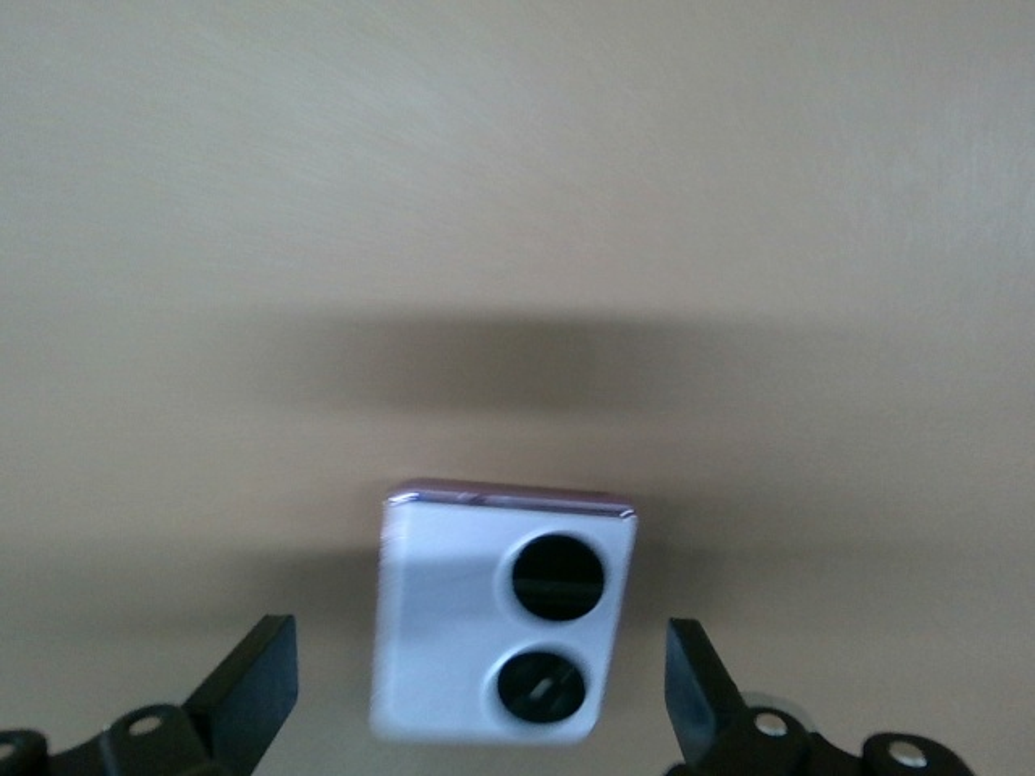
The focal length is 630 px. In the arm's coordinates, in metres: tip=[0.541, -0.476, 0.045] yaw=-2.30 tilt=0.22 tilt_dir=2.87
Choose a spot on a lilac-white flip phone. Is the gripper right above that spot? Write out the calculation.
Lilac-white flip phone: pixel (502, 615)
Going straight down, the gripper lands at: (479, 572)
Gap right in the image ≈ 0.007 m
Gap up in the image ≈ -0.015 m
Image right, in the arm's axes = (cos(yaw), sin(yaw)) = (cos(-2.30), sin(-2.30)) = (-0.666, -0.746)
Image up, in the arm's axes = (-sin(yaw), cos(yaw)) = (0.746, -0.666)
Move = gap right × image right + gap up × image up = 0.007 × (-0.666, -0.746) + (-0.015) × (0.746, -0.666) = (-0.016, 0.005) m
Target = tip + move = (0.541, -0.476) + (-0.016, 0.005) = (0.525, -0.471) m
Length of the move = √((-0.016)² + 0.005²) = 0.017 m
Lined up (within 0.02 m)? 0.017 < 0.02, so yes
